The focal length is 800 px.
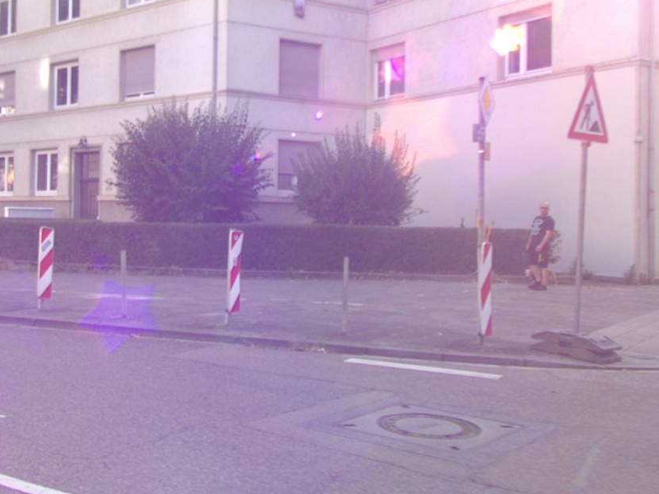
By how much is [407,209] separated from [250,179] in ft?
12.0

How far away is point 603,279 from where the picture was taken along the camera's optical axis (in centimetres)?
1960

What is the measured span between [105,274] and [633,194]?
1179 cm

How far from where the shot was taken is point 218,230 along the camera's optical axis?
54.8 ft

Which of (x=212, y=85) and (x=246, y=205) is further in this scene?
(x=212, y=85)

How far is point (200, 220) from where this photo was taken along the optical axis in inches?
706

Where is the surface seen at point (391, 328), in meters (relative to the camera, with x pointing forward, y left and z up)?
(10.30, -0.72, -0.97)

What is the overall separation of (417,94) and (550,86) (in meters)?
4.49

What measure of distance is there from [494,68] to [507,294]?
354 inches

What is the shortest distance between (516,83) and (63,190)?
15074 millimetres

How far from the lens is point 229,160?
18.0 meters

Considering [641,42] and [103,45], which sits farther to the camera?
[103,45]

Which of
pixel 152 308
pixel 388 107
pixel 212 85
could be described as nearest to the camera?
pixel 152 308

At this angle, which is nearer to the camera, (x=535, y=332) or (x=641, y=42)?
(x=535, y=332)

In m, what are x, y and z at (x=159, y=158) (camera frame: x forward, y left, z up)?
(18.45, 4.01, 2.03)

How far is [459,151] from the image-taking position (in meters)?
22.9

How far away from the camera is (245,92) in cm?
2316

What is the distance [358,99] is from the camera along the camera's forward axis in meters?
25.7

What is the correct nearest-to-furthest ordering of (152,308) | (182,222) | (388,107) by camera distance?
(152,308) → (182,222) → (388,107)

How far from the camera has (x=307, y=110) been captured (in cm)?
2447

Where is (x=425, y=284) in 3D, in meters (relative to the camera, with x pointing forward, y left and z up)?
(16.38, -1.81, -0.69)

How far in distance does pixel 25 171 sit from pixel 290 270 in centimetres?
1537

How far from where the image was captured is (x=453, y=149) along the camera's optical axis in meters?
23.1
